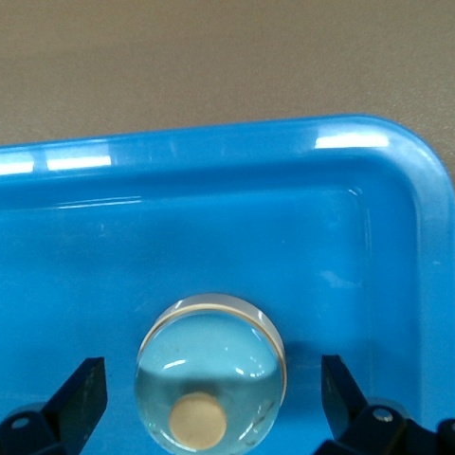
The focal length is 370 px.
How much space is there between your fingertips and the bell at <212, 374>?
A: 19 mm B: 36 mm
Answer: B
